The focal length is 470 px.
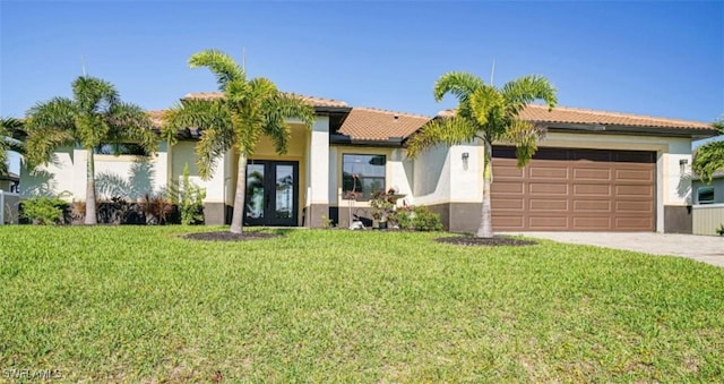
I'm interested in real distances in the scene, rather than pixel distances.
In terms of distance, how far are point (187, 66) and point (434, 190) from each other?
8700mm

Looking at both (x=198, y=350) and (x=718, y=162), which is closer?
(x=198, y=350)

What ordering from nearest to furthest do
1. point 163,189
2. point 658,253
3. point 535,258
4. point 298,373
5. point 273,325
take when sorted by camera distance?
point 298,373 → point 273,325 → point 535,258 → point 658,253 → point 163,189

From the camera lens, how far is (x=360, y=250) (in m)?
8.72

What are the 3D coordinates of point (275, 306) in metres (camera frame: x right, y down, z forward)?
(-0.98, 1.29, 5.27)

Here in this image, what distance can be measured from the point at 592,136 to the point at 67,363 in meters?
15.6

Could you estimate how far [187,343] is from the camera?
4391mm

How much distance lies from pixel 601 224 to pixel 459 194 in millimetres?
5365

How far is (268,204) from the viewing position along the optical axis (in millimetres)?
19594

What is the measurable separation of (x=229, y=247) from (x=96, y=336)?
14.6ft

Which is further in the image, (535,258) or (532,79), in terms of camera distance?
(532,79)

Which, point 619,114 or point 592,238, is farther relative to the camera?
point 619,114

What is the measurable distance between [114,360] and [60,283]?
7.68 ft

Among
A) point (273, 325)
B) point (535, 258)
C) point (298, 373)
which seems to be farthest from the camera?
point (535, 258)

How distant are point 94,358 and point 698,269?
8.49m

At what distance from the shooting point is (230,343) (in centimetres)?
442

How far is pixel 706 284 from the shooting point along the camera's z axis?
6.45 metres

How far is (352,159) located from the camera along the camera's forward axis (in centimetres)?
1745

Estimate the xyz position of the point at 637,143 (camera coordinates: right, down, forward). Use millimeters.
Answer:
(9317, -1645, 15805)

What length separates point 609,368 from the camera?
423 centimetres

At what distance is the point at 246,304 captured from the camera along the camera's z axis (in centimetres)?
531

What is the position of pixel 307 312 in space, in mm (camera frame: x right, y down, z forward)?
(-605, 1323, 5156)

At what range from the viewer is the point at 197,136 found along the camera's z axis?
16.0 metres
